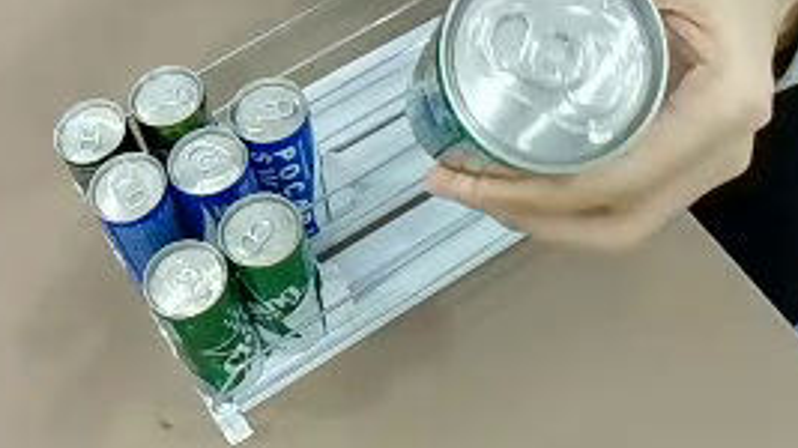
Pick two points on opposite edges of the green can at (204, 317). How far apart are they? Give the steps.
Actual size ≈ 4.7 cm
Edges: (169, 334), (240, 301)
Size in pixels = √((240 − 169)² + (334 − 301)²) = 78 px
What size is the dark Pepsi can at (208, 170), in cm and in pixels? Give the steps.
Actual size ≈ 6.1 cm
Edges: (199, 128), (220, 219)
Size in pixels = √((220 − 199)² + (219 − 128)²) = 93 px
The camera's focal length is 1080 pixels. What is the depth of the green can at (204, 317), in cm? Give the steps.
Distance = focal length × actual size ÷ size in pixels = 1080 × 4.7 ÷ 78 = 65.1 cm
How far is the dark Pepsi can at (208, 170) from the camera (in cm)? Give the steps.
Distance = focal length × actual size ÷ size in pixels = 1080 × 6.1 ÷ 93 = 70.8 cm
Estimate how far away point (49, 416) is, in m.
0.733
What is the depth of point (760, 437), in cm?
72.5
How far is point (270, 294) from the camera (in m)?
0.655
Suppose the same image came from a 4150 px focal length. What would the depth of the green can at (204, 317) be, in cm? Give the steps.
Distance = focal length × actual size ÷ size in pixels = 4150 × 4.7 ÷ 78 = 250.1 cm
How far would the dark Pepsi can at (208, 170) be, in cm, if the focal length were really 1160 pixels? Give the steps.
Distance = focal length × actual size ÷ size in pixels = 1160 × 6.1 ÷ 93 = 76.1 cm
